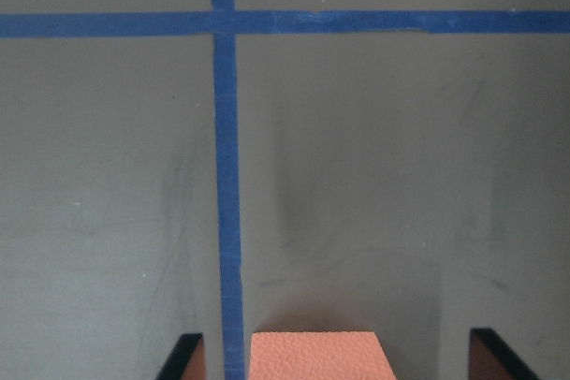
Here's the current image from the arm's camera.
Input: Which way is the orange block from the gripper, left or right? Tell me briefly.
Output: left
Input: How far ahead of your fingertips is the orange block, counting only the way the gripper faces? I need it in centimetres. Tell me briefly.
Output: Around 1.3 cm forward.
